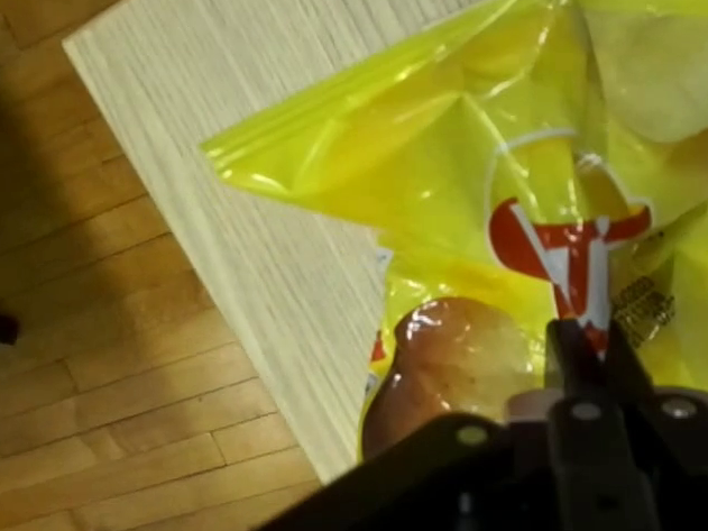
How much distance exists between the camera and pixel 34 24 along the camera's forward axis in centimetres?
122.3

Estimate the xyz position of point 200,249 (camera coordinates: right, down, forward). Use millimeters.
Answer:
(-57, -6, 317)

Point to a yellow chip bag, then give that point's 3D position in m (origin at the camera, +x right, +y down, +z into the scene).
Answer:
(441,172), at (0.018, -0.019, 0.167)

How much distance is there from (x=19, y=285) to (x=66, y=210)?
172 millimetres

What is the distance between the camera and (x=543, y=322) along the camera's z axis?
0.548 feet

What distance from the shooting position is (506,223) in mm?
163

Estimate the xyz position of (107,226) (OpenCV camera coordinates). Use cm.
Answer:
(-36.9, -5.8, 129.1)

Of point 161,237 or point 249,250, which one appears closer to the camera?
point 249,250

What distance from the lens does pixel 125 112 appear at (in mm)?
309

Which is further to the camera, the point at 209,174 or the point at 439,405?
the point at 209,174

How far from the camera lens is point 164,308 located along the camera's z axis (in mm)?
1303

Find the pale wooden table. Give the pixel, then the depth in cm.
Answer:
[249,37], 28.6 cm

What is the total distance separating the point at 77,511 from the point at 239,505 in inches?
12.73

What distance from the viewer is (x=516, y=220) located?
162mm

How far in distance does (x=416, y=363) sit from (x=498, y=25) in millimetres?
72

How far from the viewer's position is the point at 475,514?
0.391ft

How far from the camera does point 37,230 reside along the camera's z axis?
133.4cm

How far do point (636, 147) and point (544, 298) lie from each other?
0.035 metres
